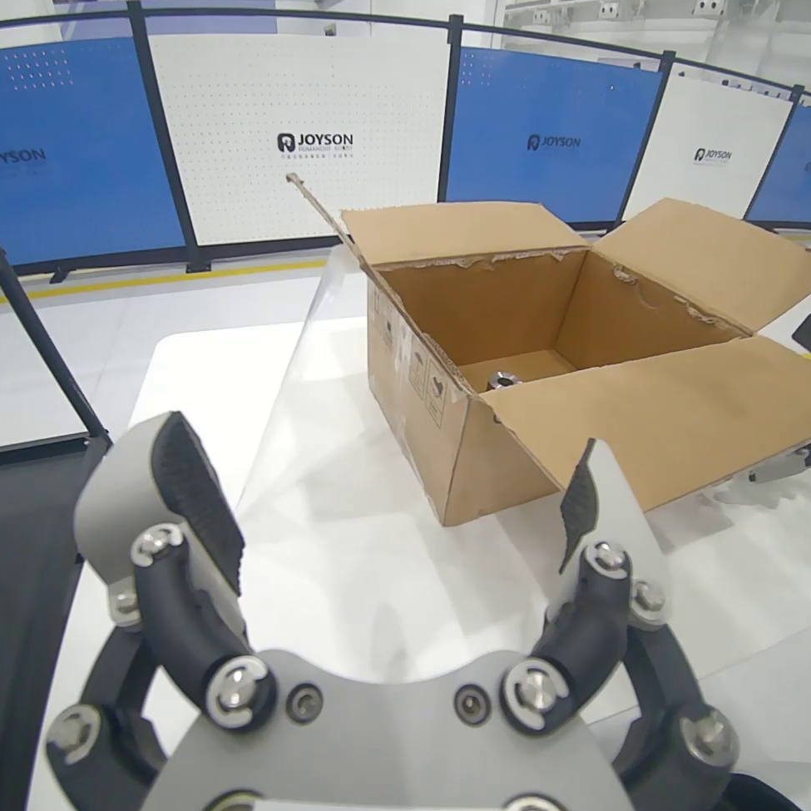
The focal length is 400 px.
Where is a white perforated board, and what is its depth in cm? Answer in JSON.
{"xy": [234, 93], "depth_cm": 185.1}
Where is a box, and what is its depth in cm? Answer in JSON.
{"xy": [630, 340], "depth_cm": 47.8}
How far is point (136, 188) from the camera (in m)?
1.989
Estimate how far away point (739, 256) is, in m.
0.398
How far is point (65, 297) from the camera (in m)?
2.060
